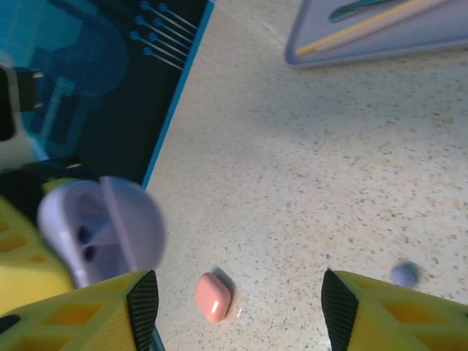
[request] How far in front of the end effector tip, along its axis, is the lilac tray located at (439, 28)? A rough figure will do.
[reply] 19 cm.
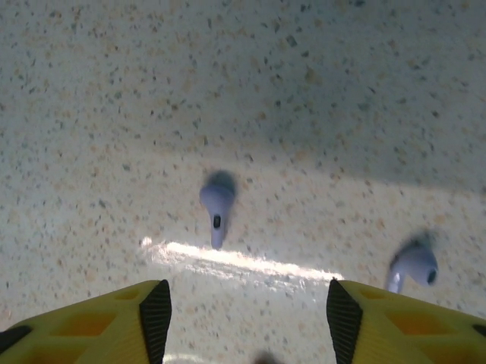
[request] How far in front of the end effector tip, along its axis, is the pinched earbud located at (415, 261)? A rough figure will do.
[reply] 3 cm.
